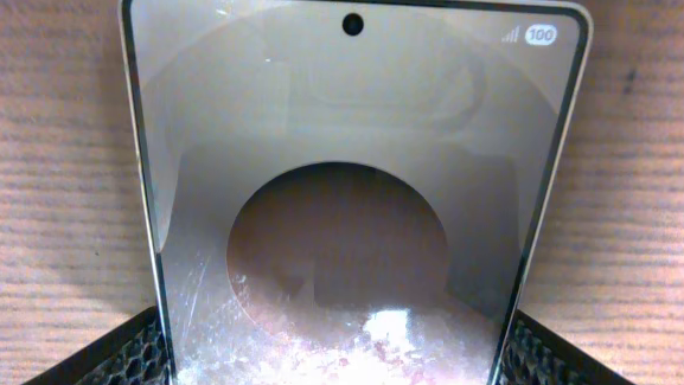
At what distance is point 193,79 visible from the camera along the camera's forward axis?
2.70 inches

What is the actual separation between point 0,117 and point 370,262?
3.17 inches

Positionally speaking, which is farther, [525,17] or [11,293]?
[11,293]

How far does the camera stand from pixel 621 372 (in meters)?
0.103

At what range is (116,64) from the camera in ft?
0.234

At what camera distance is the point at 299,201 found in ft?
0.255

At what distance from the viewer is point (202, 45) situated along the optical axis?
2.63 inches

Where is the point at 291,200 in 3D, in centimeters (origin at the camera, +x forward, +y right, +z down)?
(7.8, -1.0, 0.2)

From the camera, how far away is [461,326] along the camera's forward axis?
0.292ft

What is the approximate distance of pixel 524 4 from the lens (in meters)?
0.068

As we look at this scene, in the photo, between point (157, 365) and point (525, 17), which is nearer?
point (525, 17)

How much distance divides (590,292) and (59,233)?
0.124 metres

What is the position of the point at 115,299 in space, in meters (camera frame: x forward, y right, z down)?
(0.091, -0.055, 0.026)

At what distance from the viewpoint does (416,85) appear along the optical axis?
0.070 meters

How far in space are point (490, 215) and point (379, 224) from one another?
0.075ft

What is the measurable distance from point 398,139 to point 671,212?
6.4 centimetres

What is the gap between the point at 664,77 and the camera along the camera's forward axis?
75 millimetres

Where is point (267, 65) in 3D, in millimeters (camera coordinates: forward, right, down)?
(68, -13, -23)

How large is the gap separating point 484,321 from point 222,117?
72 millimetres

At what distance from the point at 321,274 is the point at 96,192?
0.051m
